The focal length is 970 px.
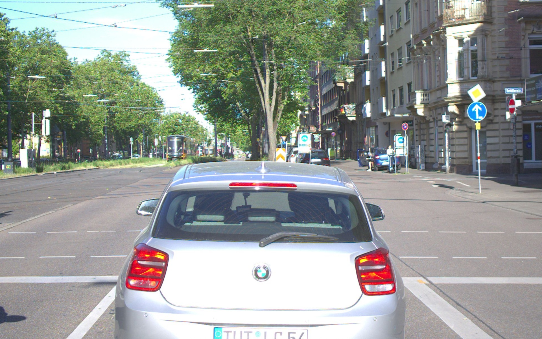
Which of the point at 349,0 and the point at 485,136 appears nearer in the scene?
the point at 485,136

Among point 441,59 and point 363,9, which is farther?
point 363,9

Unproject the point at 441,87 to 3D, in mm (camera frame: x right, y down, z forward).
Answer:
(10203, -4640, 57426)

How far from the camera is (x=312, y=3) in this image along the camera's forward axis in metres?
63.9

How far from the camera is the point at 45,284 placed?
1071 centimetres

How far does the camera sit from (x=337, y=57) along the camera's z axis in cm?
6370

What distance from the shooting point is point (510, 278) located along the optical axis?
1136 centimetres

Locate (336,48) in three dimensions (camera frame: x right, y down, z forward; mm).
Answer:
(4539, -7843, 64989)

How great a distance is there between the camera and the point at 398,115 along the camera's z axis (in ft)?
215

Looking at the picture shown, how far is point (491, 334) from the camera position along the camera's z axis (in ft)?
26.6

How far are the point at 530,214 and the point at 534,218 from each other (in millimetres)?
940

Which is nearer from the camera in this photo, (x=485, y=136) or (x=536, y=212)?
(x=536, y=212)

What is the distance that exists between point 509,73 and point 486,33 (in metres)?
2.35

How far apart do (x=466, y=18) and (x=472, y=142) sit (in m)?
6.41

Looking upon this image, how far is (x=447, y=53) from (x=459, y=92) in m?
5.29

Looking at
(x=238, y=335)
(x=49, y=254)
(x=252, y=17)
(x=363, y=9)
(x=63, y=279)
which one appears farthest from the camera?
(x=363, y=9)

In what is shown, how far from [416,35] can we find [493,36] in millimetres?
16845

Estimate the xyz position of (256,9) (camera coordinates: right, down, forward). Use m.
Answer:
(-0.84, -10.56, 65.81)

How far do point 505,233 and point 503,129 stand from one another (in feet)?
108

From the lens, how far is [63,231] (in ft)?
57.1

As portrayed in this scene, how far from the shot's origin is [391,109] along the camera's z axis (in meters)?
75.3

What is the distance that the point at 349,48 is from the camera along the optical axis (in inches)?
2670

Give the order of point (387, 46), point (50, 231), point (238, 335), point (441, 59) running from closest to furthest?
point (238, 335) < point (50, 231) < point (441, 59) < point (387, 46)
